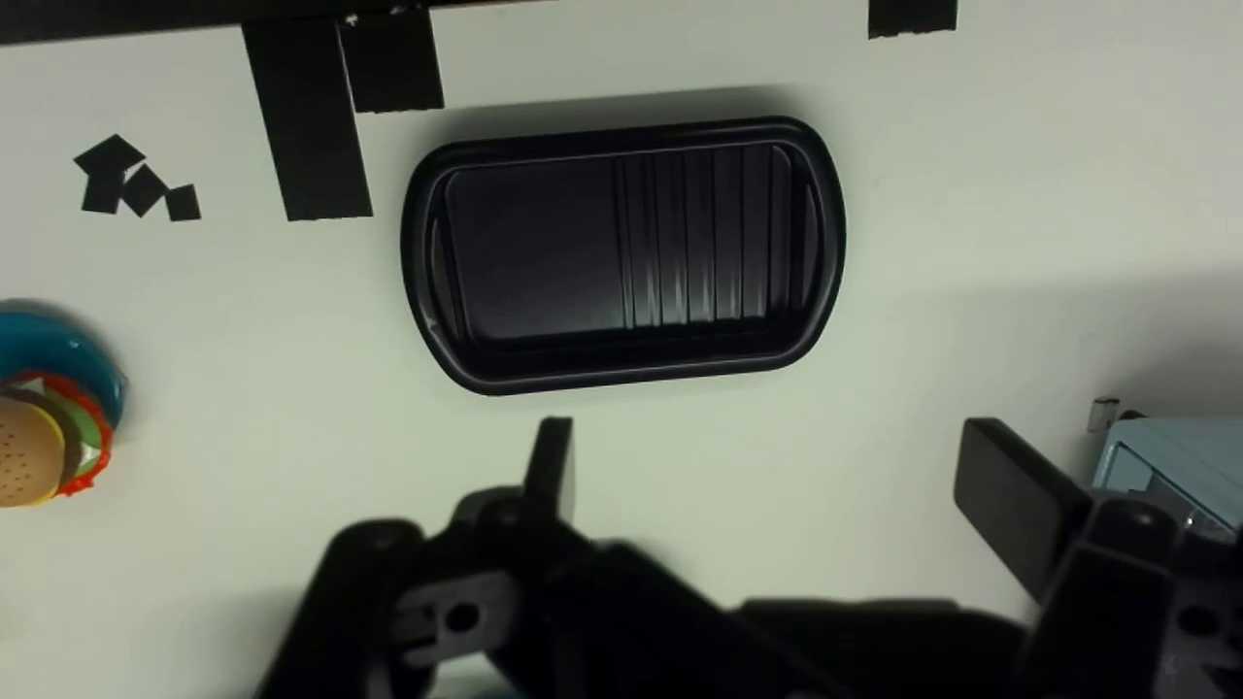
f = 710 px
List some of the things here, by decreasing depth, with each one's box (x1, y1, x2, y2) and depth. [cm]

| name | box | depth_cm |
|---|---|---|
| black rectangular tray | [401, 117, 845, 395] | 44.1 |
| blue plate | [0, 313, 123, 429] | 43.2 |

